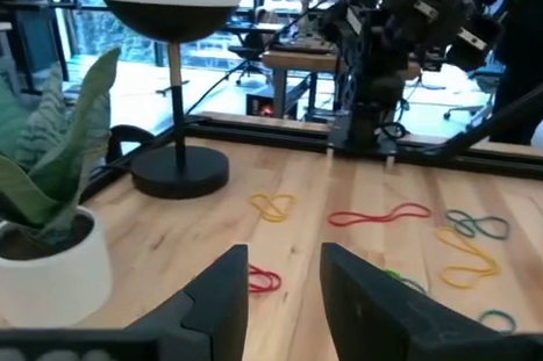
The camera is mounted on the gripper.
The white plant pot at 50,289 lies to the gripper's left.
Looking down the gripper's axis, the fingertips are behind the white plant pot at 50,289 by 0.17 m.
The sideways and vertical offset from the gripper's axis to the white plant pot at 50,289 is 0.18 m to the left and 0.12 m down.
